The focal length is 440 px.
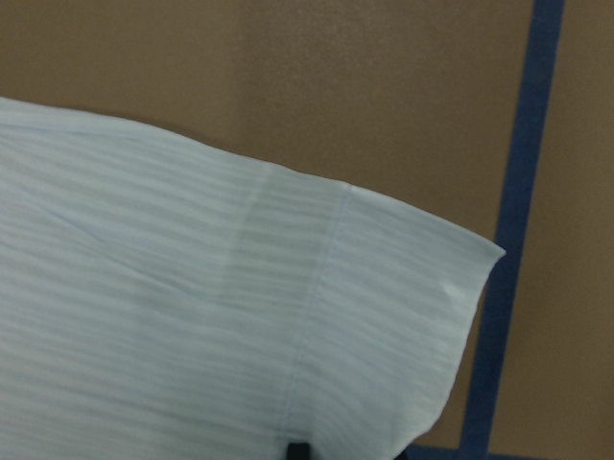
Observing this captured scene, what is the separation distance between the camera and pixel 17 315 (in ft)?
0.485

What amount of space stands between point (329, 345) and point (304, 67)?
93mm

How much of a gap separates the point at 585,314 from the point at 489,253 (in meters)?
0.040

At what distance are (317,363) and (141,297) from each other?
0.063m

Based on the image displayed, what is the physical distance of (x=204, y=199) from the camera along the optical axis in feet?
0.483

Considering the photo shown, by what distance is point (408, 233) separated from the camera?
0.489 ft

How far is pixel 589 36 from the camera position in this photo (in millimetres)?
146

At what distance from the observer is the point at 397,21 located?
0.476 feet

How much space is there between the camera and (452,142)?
0.148m

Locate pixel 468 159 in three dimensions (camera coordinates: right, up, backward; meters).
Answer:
(0.054, 0.023, -0.148)

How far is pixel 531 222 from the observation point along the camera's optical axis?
0.492 feet

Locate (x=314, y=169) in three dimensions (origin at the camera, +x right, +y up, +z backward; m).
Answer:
(0.002, 0.020, -0.147)

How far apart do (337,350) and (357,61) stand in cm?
9.6

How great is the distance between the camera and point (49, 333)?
0.487ft

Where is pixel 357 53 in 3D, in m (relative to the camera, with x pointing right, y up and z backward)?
(0.016, 0.058, -0.145)

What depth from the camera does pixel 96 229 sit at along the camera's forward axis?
146 mm

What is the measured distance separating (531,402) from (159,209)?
14.3cm

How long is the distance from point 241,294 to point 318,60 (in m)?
0.081
